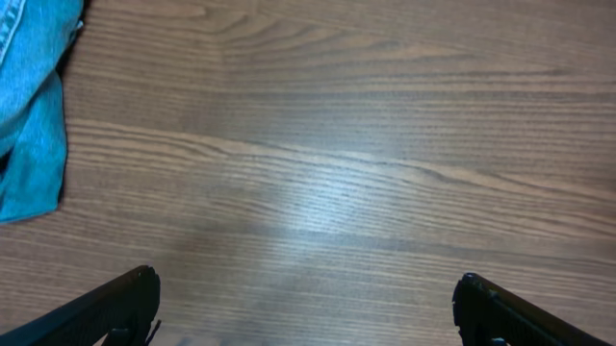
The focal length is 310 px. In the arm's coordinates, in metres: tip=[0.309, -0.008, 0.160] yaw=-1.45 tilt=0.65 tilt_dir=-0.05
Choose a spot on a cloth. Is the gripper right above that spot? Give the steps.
Cloth: pixel (39, 22)
Where the gripper would land: (282, 251)
Error right in the picture ≈ -0.185 m
Error up in the picture ≈ 0.169 m
Picture right, in the arm's axes = (cos(yaw), sin(yaw)) = (cos(-1.45), sin(-1.45)) = (0.121, -0.993)
Picture up, in the arm's axes = (-sin(yaw), cos(yaw)) = (0.993, 0.121)
Move = error right × picture right + error up × picture up = -0.185 × (0.121, -0.993) + 0.169 × (0.993, 0.121) = (0.145, 0.204) m
Goal = tip + move = (0.309, -0.008) + (0.145, 0.204) = (0.454, 0.196) m
Length of the move = √(0.145² + 0.204²) = 0.250 m
Lined up (within 0.02 m)? 0.250 ≥ 0.02, so no
